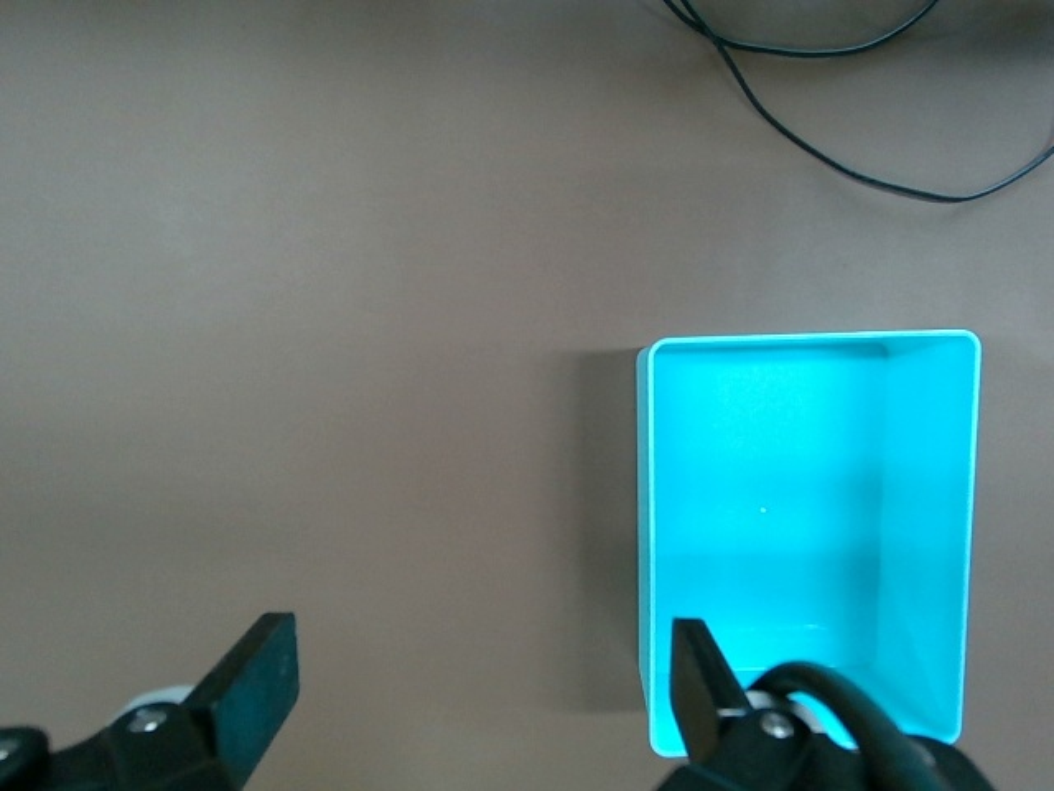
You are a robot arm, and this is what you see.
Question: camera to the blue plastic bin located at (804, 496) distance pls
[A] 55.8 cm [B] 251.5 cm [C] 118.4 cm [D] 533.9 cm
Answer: [A]

